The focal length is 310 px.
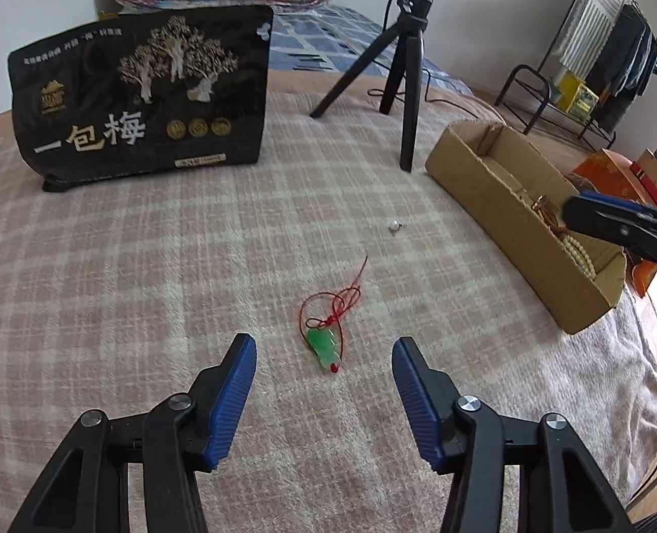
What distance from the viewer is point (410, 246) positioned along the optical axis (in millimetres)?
265

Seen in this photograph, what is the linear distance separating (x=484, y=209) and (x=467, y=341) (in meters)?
0.14

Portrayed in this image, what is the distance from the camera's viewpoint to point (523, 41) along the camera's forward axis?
142.0cm

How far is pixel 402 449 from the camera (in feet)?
0.55

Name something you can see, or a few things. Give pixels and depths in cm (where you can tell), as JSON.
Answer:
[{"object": "small pearl bead", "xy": [394, 227], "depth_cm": 27.2}, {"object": "black snack bag", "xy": [142, 100], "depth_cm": 19.5}, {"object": "red cord", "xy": [330, 320]}, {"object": "black tripod", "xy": [413, 78], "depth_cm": 28.0}]

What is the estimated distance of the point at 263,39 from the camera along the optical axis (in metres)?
0.19

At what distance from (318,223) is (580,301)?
25.8 cm

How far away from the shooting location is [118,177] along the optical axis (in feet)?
0.77

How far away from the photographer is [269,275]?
0.715 ft

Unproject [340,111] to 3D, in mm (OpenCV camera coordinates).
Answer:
(17, -205, 380)

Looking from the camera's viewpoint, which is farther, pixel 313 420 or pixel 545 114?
pixel 545 114

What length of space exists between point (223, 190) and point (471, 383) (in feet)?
0.83

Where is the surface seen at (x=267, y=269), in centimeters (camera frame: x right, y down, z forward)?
(-4.3, 0.2, 22.0)

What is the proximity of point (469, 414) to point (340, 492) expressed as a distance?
124 millimetres

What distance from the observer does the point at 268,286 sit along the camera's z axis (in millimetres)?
212

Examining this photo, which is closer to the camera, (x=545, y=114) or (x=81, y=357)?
(x=81, y=357)

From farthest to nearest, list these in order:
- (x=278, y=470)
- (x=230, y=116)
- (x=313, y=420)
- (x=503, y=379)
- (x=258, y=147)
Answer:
1. (x=258, y=147)
2. (x=230, y=116)
3. (x=503, y=379)
4. (x=313, y=420)
5. (x=278, y=470)

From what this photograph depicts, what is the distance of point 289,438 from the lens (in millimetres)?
160
